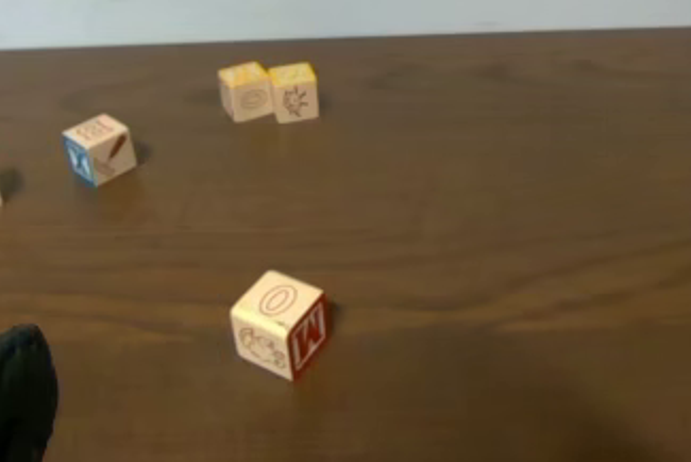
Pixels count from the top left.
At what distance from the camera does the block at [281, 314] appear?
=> 29.0 centimetres
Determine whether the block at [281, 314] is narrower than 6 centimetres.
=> yes
